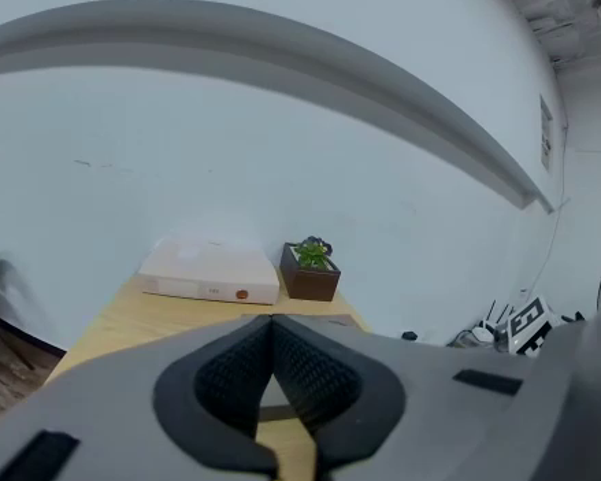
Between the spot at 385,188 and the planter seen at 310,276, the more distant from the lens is the spot at 385,188.
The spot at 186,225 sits 60.3 cm from the camera.
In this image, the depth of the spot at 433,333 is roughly 120.7 cm.
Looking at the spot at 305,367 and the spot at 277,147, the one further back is the spot at 277,147.
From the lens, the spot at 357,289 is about 88.3 cm away.
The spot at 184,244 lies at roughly 55.3 cm from the camera.
